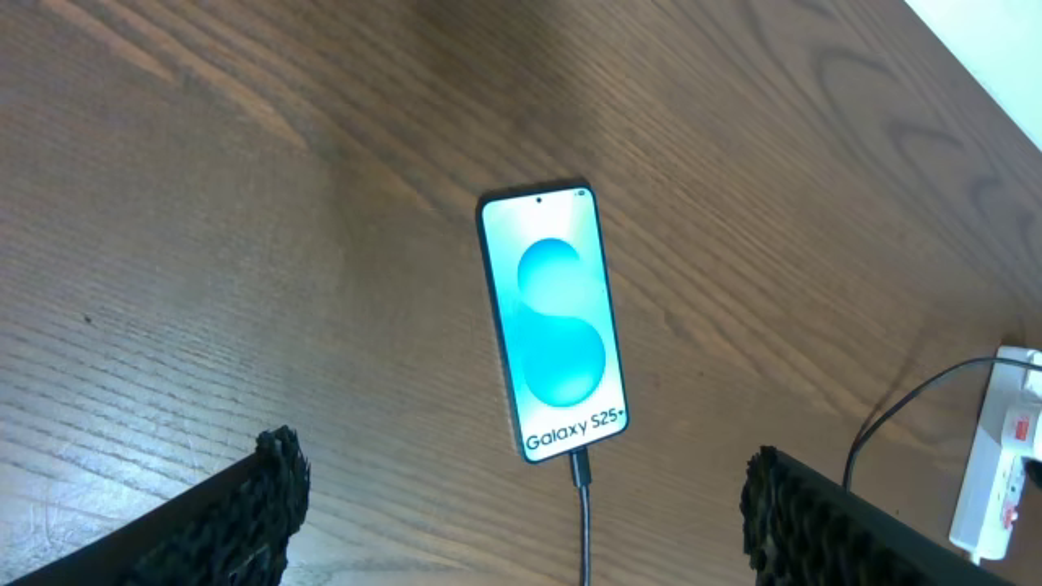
<question>If an ultrasonic sensor beside the lens pinged both, which echo would return first: the phone or the white adapter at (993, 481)?
[1] the phone [2] the white adapter</question>
<answer>[1]</answer>
<question>From the camera's view, which side of the white adapter faces away from the phone, left or right, so a sideways reach there won't hit the phone?
[1] right [2] left</question>
<answer>[1]</answer>
<question>Sweeping across the picture rightward, which of the phone or the white adapter gets touched last?
[1] the white adapter [2] the phone</question>
<answer>[1]</answer>
<question>To touch the phone, would the camera have to travel farther than the white adapter is from it?
[1] no [2] yes</question>
<answer>[1]</answer>
<question>In OpenGL-style texture coordinates with v = 0 at the bottom of the image, which has the smaller v, the white adapter or the phone?
[1] the white adapter [2] the phone</question>
<answer>[1]</answer>
<question>If a gradient fades the image to black at its bottom edge, which of the phone or the white adapter would be dimmed more?
[1] the phone [2] the white adapter</question>
<answer>[2]</answer>
